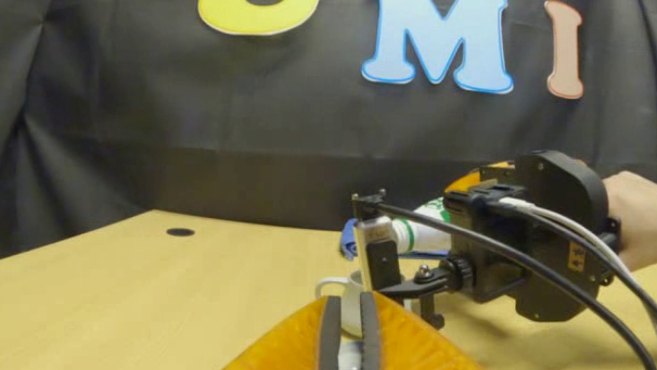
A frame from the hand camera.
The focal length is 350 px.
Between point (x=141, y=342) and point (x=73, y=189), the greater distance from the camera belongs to point (x=73, y=189).
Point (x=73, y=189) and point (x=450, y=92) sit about 990 millimetres from each other.
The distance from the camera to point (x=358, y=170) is 762 millimetres.
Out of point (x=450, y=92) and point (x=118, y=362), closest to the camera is point (x=118, y=362).
